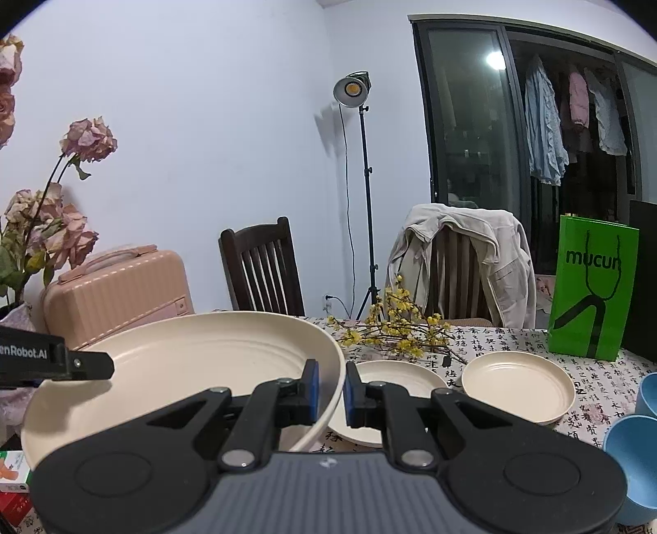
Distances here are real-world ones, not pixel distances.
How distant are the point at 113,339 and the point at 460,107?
223.5cm

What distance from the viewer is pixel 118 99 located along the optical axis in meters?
0.497

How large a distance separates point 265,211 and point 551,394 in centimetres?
114.2

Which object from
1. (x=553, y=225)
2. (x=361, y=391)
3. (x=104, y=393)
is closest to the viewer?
(x=361, y=391)

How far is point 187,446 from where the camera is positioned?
5.5 centimetres

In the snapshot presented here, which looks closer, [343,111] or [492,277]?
[492,277]

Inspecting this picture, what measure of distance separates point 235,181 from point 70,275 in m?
0.738

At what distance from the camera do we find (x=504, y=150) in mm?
1648

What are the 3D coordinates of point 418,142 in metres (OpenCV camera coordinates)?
(0.568, -0.984, 1.720)

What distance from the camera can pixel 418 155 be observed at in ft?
5.722

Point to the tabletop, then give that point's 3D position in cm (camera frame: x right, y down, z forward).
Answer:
(513, 341), at (40.7, 9.9, 58.6)

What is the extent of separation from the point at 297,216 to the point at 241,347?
1.320m

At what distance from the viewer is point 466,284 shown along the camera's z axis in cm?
124.0

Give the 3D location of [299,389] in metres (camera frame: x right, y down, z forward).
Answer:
(-0.011, 0.032, 0.102)

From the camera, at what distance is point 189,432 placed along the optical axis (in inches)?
2.40

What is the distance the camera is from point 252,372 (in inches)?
7.44

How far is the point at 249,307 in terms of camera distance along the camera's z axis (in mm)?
1024

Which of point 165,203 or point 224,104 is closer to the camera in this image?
point 165,203
